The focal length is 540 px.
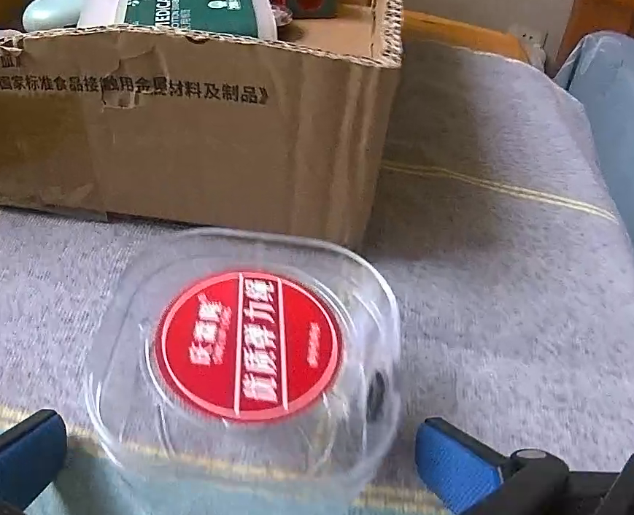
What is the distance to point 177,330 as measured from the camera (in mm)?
125

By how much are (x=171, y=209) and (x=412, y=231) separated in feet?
0.314

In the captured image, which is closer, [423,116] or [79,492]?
[79,492]

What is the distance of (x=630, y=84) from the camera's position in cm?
69.6

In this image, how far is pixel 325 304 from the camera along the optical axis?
136mm

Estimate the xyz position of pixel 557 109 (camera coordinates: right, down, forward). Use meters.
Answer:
(0.160, -0.097, 0.324)

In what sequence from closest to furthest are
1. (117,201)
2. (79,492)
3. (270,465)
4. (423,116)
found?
(270,465) → (79,492) → (117,201) → (423,116)

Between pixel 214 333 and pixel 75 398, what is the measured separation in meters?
0.060

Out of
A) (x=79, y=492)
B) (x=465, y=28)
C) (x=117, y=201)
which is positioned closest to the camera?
(x=79, y=492)

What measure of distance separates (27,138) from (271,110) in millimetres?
90

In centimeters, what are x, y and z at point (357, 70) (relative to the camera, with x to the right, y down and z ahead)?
(1.2, -5.2, 14.6)

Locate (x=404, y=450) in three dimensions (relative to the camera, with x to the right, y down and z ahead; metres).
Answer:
(0.027, 0.056, 0.153)

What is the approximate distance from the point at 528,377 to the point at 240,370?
109mm

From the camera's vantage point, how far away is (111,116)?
16.3 cm

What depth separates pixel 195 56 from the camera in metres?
0.146

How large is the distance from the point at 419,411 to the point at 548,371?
5.4 centimetres

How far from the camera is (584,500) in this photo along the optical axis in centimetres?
8.1

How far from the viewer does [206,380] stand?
11.7cm

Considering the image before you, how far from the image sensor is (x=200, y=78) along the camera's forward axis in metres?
0.152

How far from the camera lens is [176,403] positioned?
11.3 cm

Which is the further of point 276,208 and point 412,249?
point 412,249

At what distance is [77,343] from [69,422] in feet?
0.096

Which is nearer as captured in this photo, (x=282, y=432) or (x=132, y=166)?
(x=282, y=432)
